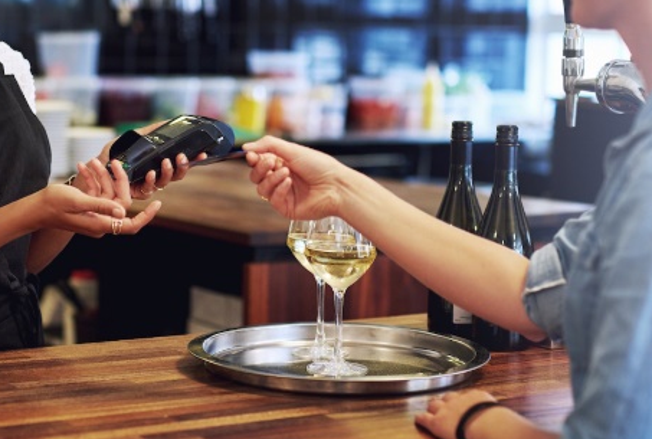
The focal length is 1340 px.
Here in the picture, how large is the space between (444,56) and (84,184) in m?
6.60

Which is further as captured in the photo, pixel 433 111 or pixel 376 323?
pixel 433 111

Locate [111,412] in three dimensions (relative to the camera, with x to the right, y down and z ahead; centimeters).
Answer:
(-26, 24, 164)

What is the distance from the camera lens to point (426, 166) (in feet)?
24.4

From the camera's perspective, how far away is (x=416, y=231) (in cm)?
183

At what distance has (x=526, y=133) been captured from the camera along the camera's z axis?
794cm

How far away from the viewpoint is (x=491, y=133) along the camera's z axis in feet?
24.9

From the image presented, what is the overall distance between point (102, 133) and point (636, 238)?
4266 mm

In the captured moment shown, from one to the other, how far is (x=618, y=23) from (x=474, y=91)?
634 cm

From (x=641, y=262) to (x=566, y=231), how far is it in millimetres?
429

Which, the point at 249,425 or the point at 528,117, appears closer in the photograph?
the point at 249,425

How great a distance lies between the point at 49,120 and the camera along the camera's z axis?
500 cm

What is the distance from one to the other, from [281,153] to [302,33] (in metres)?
5.91

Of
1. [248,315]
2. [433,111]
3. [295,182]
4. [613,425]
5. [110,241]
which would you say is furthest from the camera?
[433,111]

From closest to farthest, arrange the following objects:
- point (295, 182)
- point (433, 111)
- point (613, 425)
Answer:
1. point (613, 425)
2. point (295, 182)
3. point (433, 111)

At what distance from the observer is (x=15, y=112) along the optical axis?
2.23m

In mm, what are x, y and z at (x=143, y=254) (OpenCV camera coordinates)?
(-496, 94, 3619)

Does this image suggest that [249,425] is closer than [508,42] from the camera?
Yes

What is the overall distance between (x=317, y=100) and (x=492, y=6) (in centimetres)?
185

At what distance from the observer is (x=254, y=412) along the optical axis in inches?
66.2

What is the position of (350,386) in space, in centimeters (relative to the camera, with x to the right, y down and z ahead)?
(3, 22, 177)

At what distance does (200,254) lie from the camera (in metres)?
3.35

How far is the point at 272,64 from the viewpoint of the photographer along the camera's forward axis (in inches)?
292
